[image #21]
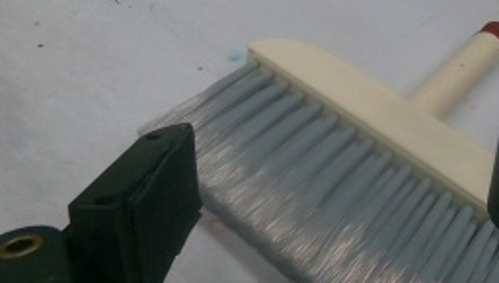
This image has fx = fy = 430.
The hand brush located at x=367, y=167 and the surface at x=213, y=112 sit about 0.07 m from each other.
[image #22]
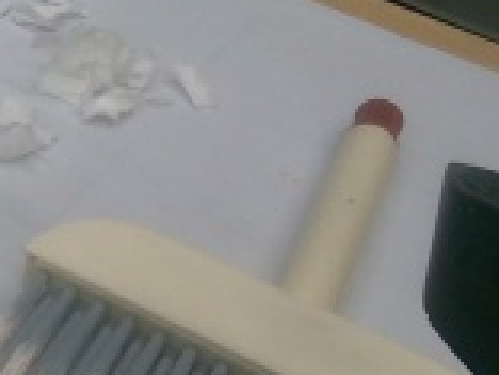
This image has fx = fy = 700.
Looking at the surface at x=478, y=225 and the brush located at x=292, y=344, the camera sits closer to the surface at x=478, y=225.
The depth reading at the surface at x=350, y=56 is 0.40 m.
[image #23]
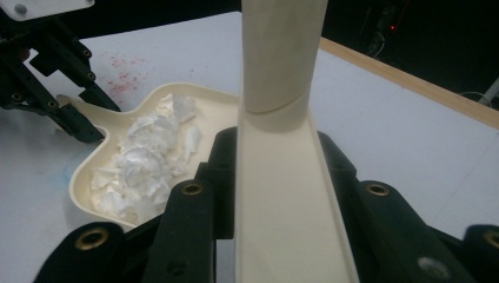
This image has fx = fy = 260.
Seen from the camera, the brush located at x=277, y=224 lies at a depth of 0.07 m.
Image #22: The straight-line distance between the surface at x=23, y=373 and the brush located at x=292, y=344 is 0.08 m.
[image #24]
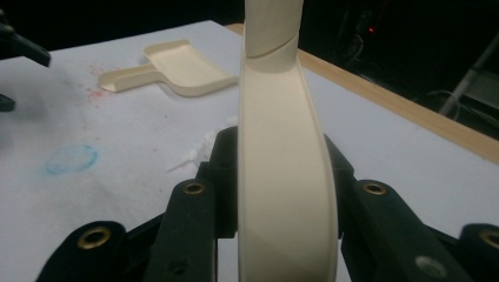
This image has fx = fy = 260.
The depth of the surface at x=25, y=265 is 0.19 m.
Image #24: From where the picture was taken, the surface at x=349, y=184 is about 0.08 m away.
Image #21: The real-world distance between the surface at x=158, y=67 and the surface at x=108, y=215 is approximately 0.16 m.
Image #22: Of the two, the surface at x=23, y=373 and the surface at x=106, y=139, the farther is the surface at x=106, y=139.
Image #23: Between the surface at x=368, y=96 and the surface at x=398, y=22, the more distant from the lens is the surface at x=398, y=22.
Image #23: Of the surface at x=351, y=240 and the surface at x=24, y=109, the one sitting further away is the surface at x=24, y=109.
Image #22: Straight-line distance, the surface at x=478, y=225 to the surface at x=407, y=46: 0.36 m.
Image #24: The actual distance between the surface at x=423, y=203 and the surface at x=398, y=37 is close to 1.71 m.
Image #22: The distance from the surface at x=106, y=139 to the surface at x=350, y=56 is 0.17 m.
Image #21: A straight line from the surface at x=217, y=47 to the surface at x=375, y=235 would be 0.14 m long.
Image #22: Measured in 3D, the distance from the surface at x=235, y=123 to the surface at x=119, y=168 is 0.07 m.
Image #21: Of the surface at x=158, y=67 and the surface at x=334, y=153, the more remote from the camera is the surface at x=158, y=67.
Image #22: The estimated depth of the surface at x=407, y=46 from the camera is 0.43 m.
